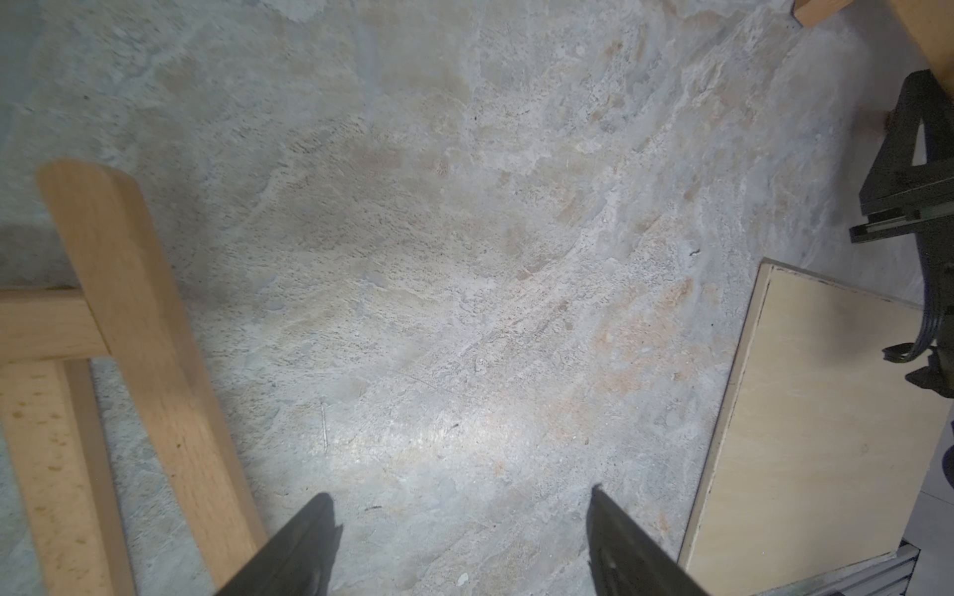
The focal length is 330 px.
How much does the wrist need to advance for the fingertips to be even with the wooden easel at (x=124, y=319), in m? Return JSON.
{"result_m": 0.032}
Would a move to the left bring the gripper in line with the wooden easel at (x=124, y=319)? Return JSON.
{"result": true}
